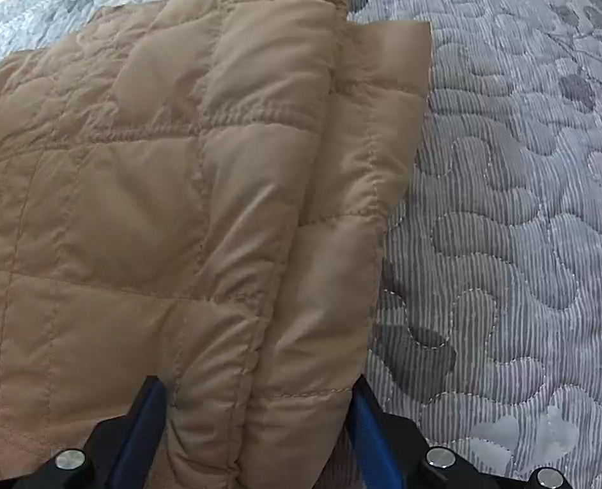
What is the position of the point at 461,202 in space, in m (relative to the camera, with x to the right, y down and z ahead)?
(0.061, -0.017, 0.140)

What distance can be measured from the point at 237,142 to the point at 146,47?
78 millimetres

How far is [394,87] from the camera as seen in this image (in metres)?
0.129

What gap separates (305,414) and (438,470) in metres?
0.039

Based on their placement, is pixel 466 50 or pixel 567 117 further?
pixel 466 50

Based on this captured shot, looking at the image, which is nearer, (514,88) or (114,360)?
(114,360)

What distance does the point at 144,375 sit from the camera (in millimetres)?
108

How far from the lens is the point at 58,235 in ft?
0.413

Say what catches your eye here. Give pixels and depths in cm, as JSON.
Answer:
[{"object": "grey quilted bed", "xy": [574, 230], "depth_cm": 12.7}, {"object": "tan quilted puffer jacket", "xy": [126, 205], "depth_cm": 12.2}]

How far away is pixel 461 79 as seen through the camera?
0.529 ft

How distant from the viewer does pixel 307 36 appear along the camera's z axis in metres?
0.125

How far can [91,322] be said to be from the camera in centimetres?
11.5

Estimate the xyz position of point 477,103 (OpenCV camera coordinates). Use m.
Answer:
(0.080, -0.064, 0.154)

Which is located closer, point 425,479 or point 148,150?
point 425,479

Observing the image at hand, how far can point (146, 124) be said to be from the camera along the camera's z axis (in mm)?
129

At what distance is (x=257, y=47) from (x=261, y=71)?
0.013m

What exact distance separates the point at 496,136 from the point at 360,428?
0.416ft

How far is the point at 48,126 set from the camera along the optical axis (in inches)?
5.62
